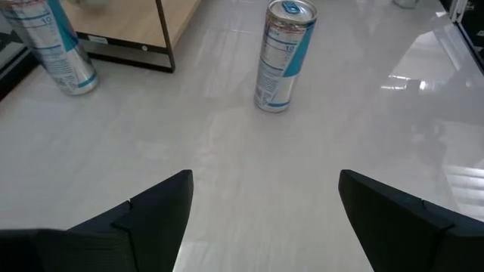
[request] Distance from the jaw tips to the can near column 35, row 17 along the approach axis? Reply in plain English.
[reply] Measured along the approach axis, the fingertips are short of the can near column 35, row 17 by 18.1 cm.
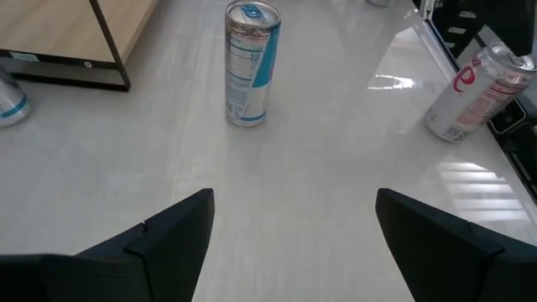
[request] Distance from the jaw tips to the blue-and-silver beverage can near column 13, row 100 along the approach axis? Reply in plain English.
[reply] Measured along the approach axis, the fingertips are short of the blue-and-silver beverage can near column 13, row 100 by 19.7 cm.
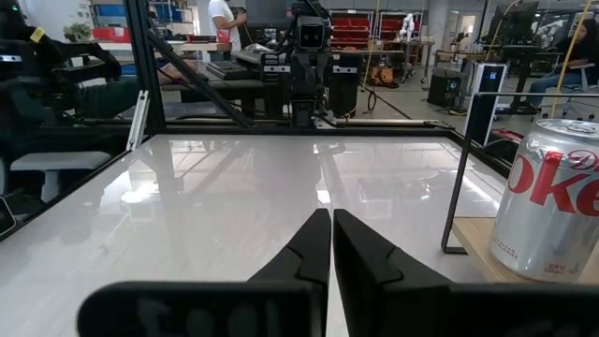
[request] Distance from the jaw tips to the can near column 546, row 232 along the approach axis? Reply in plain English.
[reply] Measured along the approach axis, the fingertips are short of the can near column 546, row 232 by 10.1 cm.
